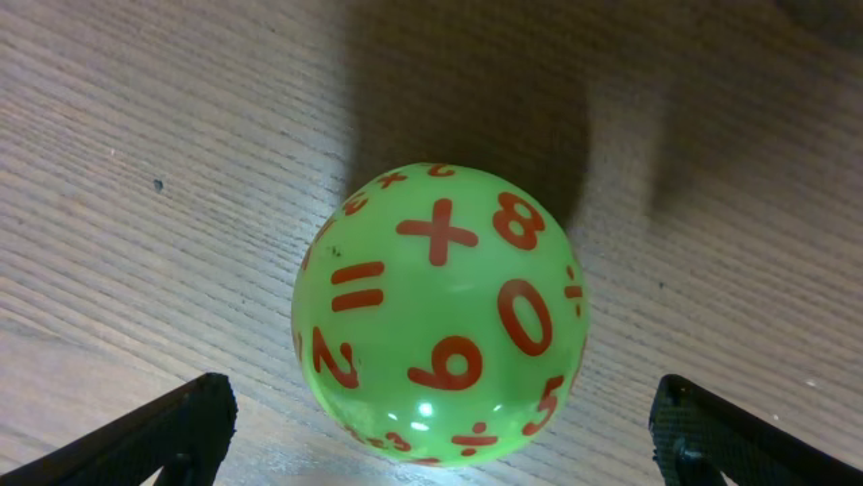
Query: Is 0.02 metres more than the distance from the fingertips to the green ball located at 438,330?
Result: No.
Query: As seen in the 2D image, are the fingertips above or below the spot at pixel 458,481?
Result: Above.
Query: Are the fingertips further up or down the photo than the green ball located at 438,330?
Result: Down.
